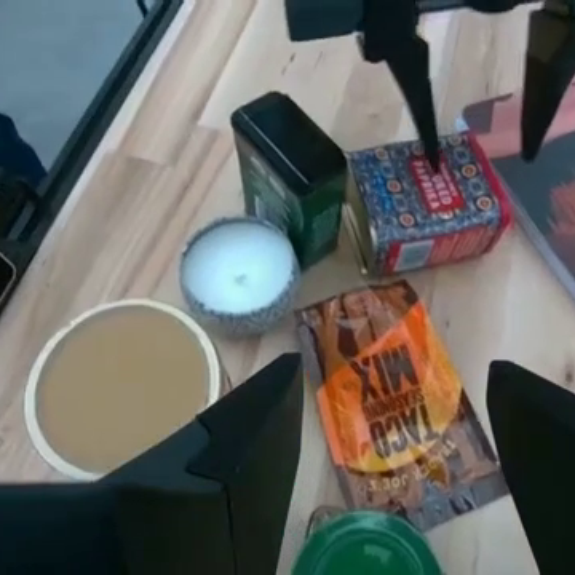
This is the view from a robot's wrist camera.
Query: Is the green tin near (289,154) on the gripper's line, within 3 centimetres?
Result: no
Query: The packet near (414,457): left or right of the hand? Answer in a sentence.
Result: To center on the packet near (414,457), the arm must translate right.
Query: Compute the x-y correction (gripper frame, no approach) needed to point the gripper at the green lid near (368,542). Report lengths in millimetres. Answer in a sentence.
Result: The sideways and vertical offset from the gripper's axis to the green lid near (368,542) is 6 millimetres left and 64 millimetres down.
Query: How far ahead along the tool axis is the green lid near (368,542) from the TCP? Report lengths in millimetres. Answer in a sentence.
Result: Along the gripper's pointing direction, the green lid near (368,542) lies ahead of the fingertips by 17 millimetres.
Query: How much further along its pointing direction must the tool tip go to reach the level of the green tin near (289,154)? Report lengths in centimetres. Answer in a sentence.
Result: The approach-axis offset between the TCP and the green tin near (289,154) is 14.8 centimetres.
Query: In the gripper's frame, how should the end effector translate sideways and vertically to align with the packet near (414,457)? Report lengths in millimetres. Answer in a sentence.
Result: To center the packet near (414,457) on the tool axis, the gripper moves 22 millimetres right and 115 millimetres down.
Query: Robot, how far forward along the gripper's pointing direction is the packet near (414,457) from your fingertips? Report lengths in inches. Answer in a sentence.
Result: In the pointing direction, the distance still to close between the jaws and the packet near (414,457) is 4.7 inches.
